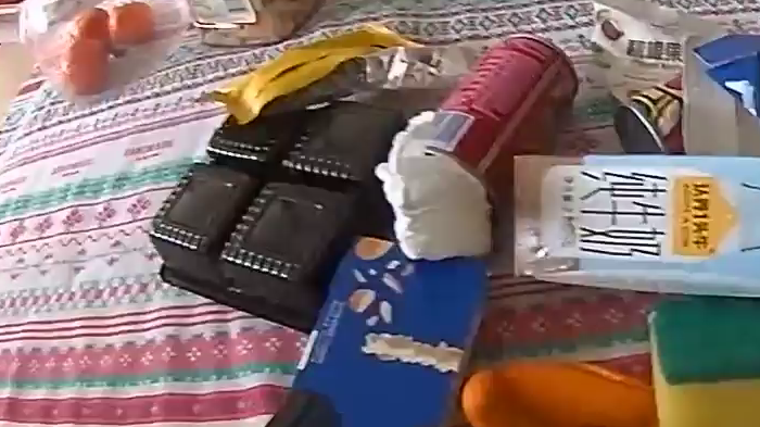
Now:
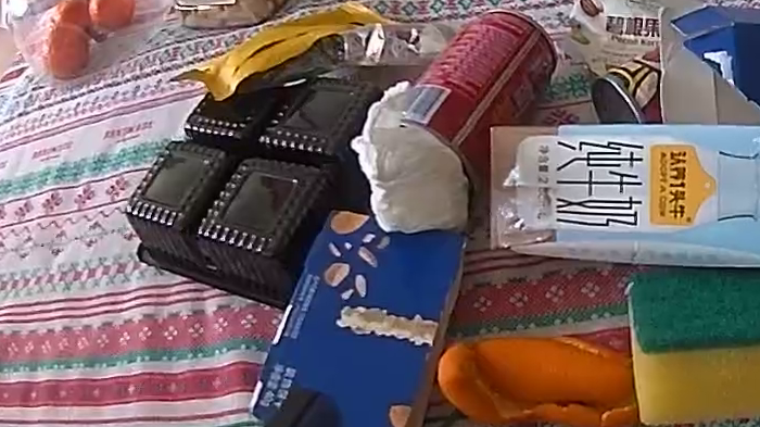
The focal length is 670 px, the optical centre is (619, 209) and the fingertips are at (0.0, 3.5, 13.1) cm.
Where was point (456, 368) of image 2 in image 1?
[480, 395]
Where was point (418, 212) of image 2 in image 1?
[442, 239]
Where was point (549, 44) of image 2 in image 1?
[571, 68]
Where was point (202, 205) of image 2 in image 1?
[225, 229]
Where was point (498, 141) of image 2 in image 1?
[522, 169]
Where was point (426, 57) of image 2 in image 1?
[448, 80]
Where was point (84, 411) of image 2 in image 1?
out of view
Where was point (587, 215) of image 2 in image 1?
[611, 245]
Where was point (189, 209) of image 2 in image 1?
[212, 232]
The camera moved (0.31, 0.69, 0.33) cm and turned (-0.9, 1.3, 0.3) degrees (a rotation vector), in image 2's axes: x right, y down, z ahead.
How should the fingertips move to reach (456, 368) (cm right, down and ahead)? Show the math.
Match in image 1: (480, 395)
Lens distortion: too large to triangulate
Depth by eye ≈ 20.7 cm
Right of the camera ≈ -5.3 cm
Down from the camera ≈ 5.1 cm
From the fingertips = (right, down, depth) - fingertips = (-5.3, 5.1, 20.7) - (0.0, 3.5, 13.1) = (-5.3, 1.6, 7.6) cm
Between the fingers? no
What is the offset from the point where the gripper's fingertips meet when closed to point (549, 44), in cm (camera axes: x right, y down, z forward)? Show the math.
Match in image 1: (571, 68)
Lens distortion: too large to triangulate
Depth by eye ≈ 30.7 cm
Right of the camera ≈ -3.3 cm
Down from the camera ≈ -7.8 cm
From the fingertips = (right, down, depth) - fingertips = (-3.3, -7.8, 30.7) - (0.0, 3.5, 13.1) = (-3.3, -11.3, 17.6) cm
Between the fingers? no
